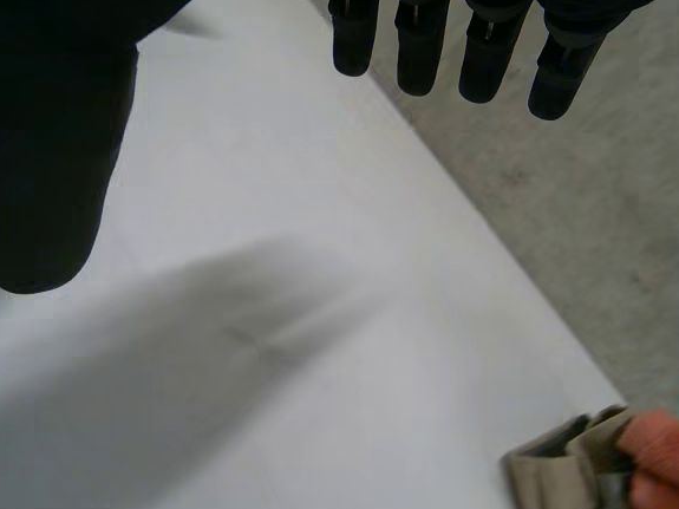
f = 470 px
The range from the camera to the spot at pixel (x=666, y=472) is 30.3 cm.
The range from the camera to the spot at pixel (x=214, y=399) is 24.5 cm.
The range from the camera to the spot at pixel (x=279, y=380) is 27.3 cm.
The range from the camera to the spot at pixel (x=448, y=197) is 63.3 cm.
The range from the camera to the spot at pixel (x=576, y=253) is 63.9 cm.
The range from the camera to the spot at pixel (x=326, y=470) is 25.7 cm.
